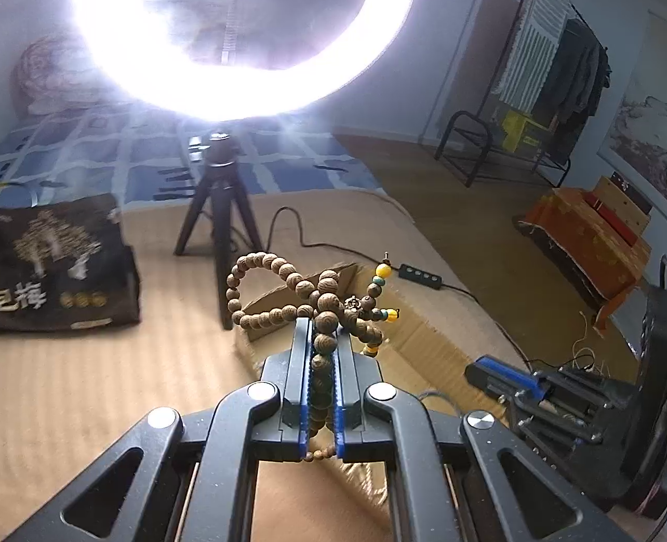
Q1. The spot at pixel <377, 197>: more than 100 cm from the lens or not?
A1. no

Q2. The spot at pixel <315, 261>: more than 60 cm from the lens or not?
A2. no

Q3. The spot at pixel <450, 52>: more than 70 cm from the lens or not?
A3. yes

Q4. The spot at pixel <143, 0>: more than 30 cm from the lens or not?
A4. no

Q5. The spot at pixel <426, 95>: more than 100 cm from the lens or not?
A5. yes

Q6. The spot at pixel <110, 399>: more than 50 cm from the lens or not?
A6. no

